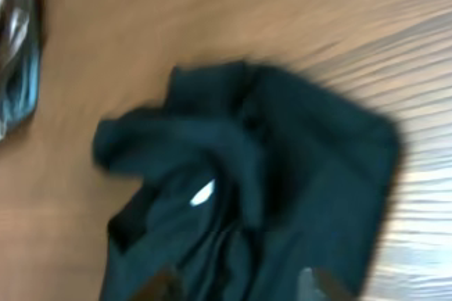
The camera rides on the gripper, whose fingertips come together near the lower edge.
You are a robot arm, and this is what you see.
Prompt: I want to know the distance between the gripper fingertips and the dark cloth at pixel <277, 132>. In cm, please. Roughly is fine.
Response: Approximately 30 centimetres

